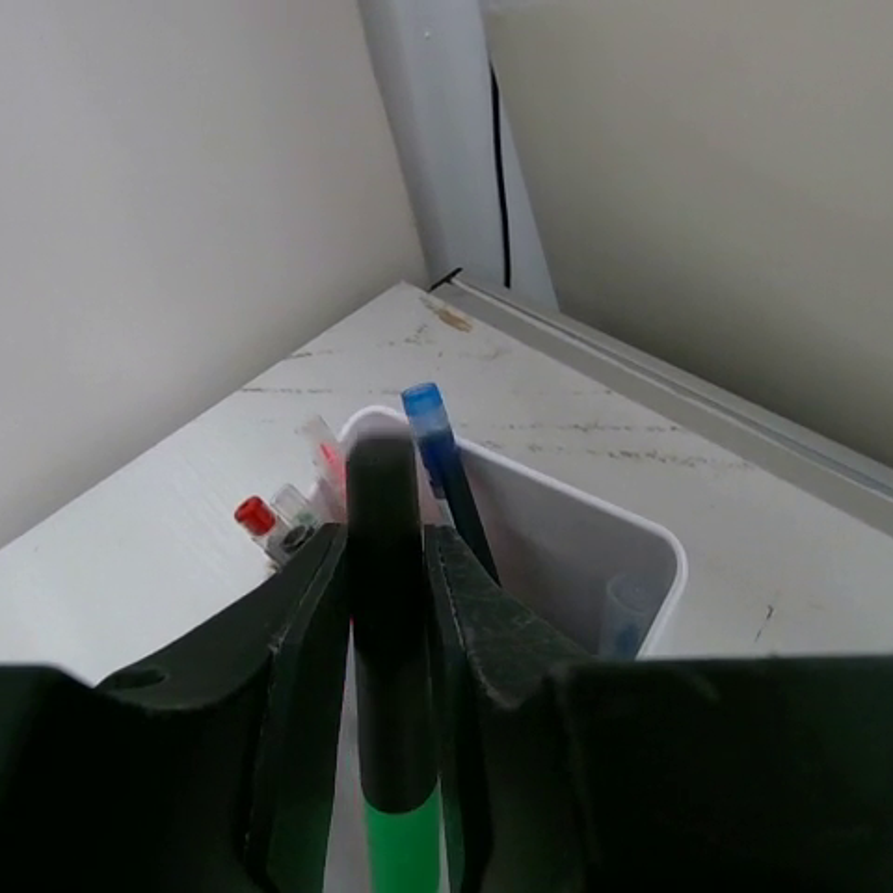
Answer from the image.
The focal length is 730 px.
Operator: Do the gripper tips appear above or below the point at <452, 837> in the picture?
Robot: above
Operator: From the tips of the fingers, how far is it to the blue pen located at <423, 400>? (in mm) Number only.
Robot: 43
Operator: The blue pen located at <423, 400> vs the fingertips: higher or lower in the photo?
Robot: higher
